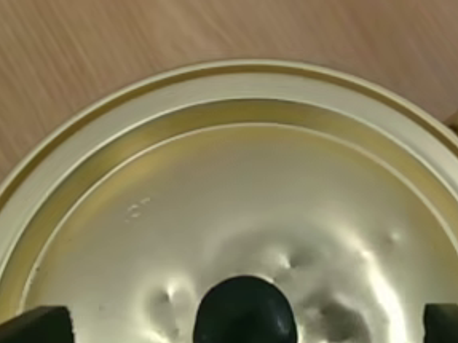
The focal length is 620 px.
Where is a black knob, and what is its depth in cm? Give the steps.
Location: (243, 334)
Opposite edges: (193, 333), (297, 333)
Span in pixels = 297 − 193 = 104 px
Physical span ≈ 2.7 cm
Depth = focal length × physical span / span in pixels = 620 × 2.7 / 104 = 16.1 cm
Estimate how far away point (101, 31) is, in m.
0.283
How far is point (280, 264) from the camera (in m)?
0.177
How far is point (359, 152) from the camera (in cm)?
19.3
